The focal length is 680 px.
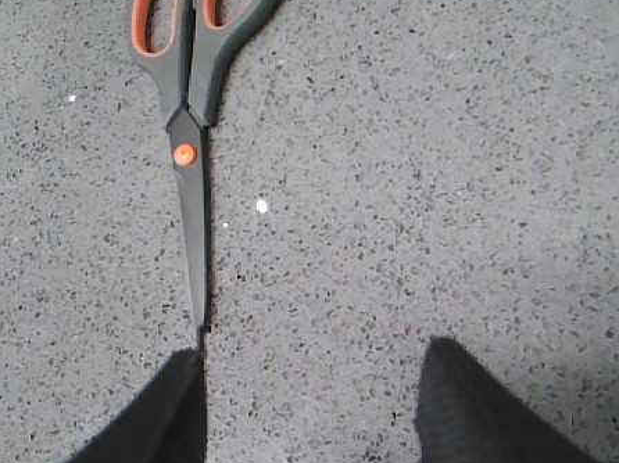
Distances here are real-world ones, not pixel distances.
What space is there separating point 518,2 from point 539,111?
53 mm

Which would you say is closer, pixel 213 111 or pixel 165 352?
pixel 165 352

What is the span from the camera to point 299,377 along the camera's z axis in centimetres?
26.2

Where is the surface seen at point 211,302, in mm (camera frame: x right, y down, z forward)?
(-41, 30, 283)

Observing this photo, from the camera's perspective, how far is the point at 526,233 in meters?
0.254

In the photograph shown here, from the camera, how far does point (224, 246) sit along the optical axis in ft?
0.952

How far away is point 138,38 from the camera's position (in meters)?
0.330

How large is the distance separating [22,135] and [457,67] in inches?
8.47

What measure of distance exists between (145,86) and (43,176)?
2.57 inches

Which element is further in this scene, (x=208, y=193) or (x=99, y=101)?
(x=99, y=101)

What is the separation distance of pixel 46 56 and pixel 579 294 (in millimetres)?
284

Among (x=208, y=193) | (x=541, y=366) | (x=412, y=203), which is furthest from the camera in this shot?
(x=208, y=193)

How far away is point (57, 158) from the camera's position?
33.1 centimetres

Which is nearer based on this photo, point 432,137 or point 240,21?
point 432,137

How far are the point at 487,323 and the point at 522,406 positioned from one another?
162mm

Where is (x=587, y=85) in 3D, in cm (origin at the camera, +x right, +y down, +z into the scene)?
(10.9, -5.7, 26.5)

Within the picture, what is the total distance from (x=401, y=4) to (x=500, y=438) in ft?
0.834

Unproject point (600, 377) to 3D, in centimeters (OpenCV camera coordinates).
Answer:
(9.8, 4.9, 23.1)

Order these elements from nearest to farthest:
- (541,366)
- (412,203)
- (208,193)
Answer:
(541,366)
(412,203)
(208,193)

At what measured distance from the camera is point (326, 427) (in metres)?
0.253

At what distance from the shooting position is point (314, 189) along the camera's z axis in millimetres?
286

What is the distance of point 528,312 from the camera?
245 millimetres

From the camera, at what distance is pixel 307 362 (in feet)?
0.863
